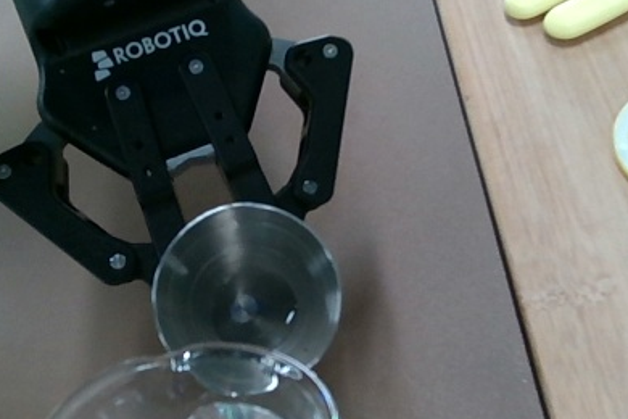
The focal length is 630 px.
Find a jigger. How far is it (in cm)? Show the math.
Position in the image: (247, 289)
Edge pixels: (157, 270), (342, 292)
Span in pixels = sqrt((342 - 157)^2 + (292 - 270)^2) = 186 px
Real span: about 5.6 cm
Depth = focal length * real span / span in pixels = 630 * 5.6 / 186 = 19.0 cm
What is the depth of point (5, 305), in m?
0.385
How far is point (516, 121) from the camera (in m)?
0.288
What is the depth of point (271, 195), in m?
0.205
